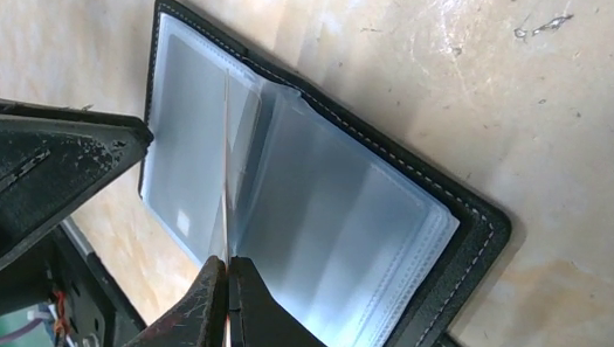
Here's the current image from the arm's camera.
(1) Using depth, how far is the point at (374, 333) from the point at (0, 59)?
(1) 39.2 centimetres
(2) 70.9 centimetres
Solution: 1
(2) Using depth, how far is the point at (349, 25) from the point at (312, 220)?
(1) 11.3 centimetres
(2) 5.9 centimetres
Solution: 2
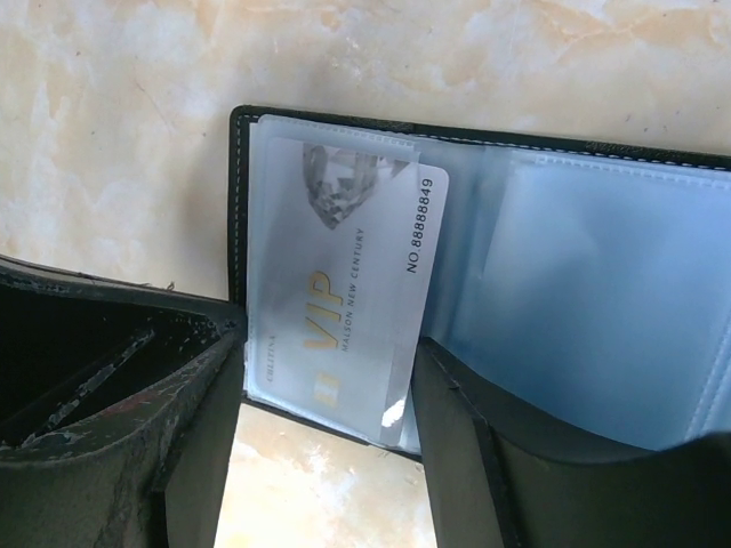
(3) Using depth, how far is the point at (462, 87) from the point at (93, 120)?
(1) 22.9 centimetres
(2) 13.7 centimetres
(3) 8.2 centimetres
(4) 38.3 centimetres
Solution: 2
(4) Using depth, how far is the point at (329, 470) from the point at (527, 520)?
(1) 4.0 centimetres
(2) 12.5 centimetres
(3) 7.0 centimetres
Solution: 2
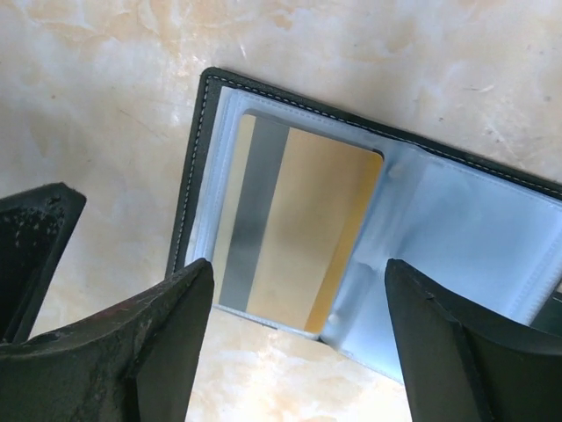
(5) Using depth, how far is the point at (162, 256) from the point at (552, 76)?
(1) 8.6 centimetres
(2) 4.3 centimetres
(3) 35.1 centimetres
(4) 17.4 centimetres
Solution: 4
(6) Using depth, how far is the point at (169, 226) from the point at (147, 29)?
(1) 33.0 centimetres
(2) 8.1 centimetres
(3) 16.3 centimetres
Solution: 2
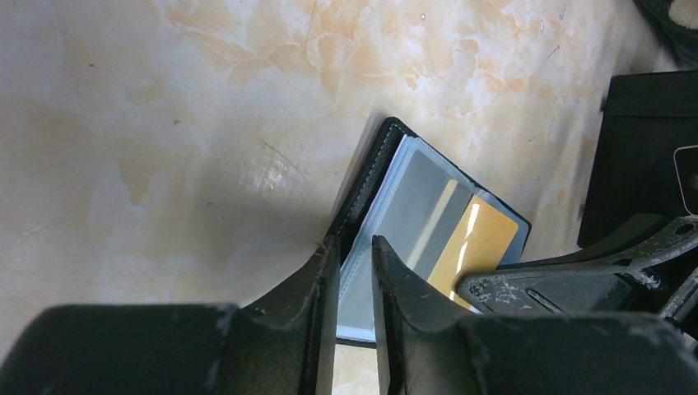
(7) Using depth, how far is the point at (343, 28) from the point at (535, 117)?
(1) 58.6 centimetres
(2) 30.1 centimetres
(3) 15.4 centimetres
Solution: 3
(8) Using depth, how far is the point at (155, 99) from the point at (319, 65)?
(1) 4.0 centimetres
(2) 5.8 centimetres
(3) 2.7 centimetres
(4) 8.5 centimetres
Solution: 2
